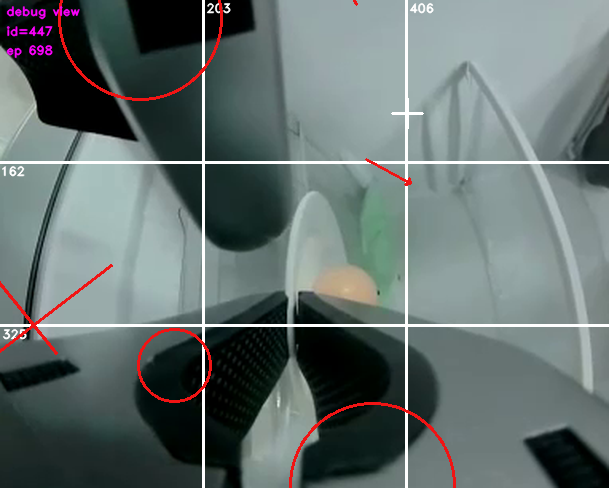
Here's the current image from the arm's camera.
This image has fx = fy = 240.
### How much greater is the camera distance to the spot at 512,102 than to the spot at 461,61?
~1.8 inches

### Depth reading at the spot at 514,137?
~5.0 inches

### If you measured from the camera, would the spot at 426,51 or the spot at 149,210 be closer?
the spot at 426,51

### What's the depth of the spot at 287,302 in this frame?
~3.6 inches

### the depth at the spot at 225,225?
~2.9 inches

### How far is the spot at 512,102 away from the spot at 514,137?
~5.4 inches

